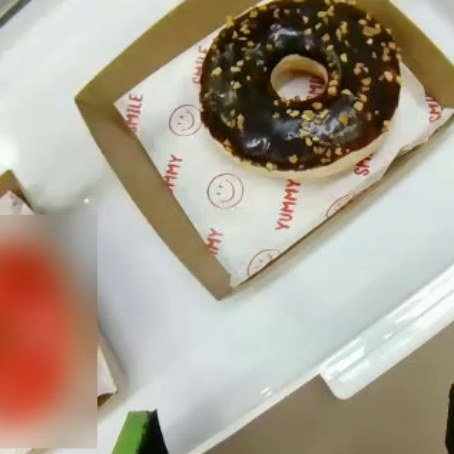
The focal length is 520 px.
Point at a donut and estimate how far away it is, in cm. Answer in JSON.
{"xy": [320, 135], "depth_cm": 20.7}
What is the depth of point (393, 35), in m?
0.23
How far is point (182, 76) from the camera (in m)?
0.26
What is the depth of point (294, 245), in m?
0.23
